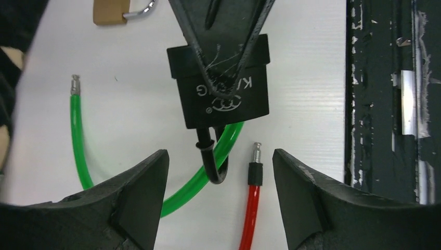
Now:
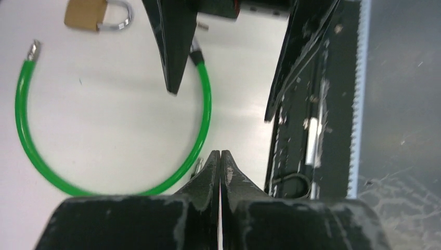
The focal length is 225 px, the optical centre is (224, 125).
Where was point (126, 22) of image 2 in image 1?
[150, 5]
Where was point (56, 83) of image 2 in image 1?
[95, 85]
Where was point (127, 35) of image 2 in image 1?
[154, 17]
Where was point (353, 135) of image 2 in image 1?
out of view
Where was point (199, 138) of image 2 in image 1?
hidden
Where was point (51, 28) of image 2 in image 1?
[84, 31]
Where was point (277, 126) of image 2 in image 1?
[352, 88]
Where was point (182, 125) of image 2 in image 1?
hidden
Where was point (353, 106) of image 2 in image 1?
out of view
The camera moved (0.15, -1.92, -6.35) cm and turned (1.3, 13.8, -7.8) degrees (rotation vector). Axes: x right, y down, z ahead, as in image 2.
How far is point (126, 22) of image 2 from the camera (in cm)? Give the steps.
In image 1: (150, 5)
Lens distortion: small
Without the rotation = (150, 5) rotated by (-1.3, -13.8, 7.8) degrees = (104, -15)
Parallax in y = -15 - 22 = -37 px
Pixels from centre = -15 - 125 = -140 px
Depth = (focal length · move down - pixels from centre · move ahead) / parallax = (225 · (-1.92) - (-140) · (-6.35)) / (-37) = (-432 - 889) / (-37) = -1321 / (-37) = 35.7 cm
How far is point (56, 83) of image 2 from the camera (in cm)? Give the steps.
In image 1: (95, 85)
Lens distortion: small
Without the rotation = (95, 85) rotated by (-1.3, -13.8, 7.8) degrees = (19, 59)
Parallax in x = 19 - 56 = -37 px
Pixels from centre = 19 - 224 = -205 px
Depth = (focal length · move right - pixels from centre · move ahead) / parallax = (225 · 0.15 - (-205) · (-6.35)) / (-37) = (33.75 - 1301.75) / (-37) = -1268 / (-37) = 34.3 cm
